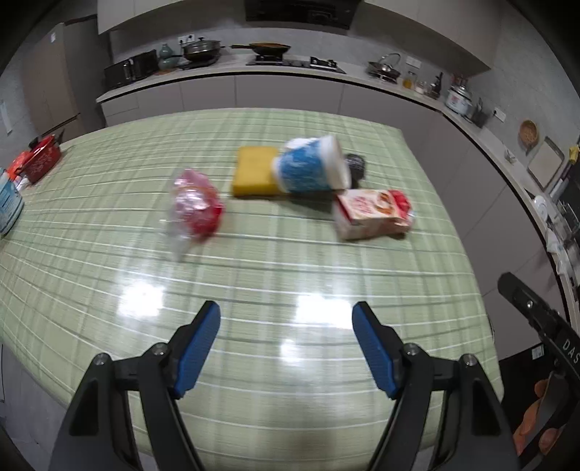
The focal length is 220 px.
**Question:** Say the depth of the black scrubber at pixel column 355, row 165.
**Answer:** 29.0 cm

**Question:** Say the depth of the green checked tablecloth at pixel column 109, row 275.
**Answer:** 20.8 cm

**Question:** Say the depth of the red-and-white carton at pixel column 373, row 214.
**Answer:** 24.6 cm

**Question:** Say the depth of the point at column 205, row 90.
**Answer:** 125.2 cm

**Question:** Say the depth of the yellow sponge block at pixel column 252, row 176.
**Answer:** 28.1 cm

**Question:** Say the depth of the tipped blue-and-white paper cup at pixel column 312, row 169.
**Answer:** 24.0 cm

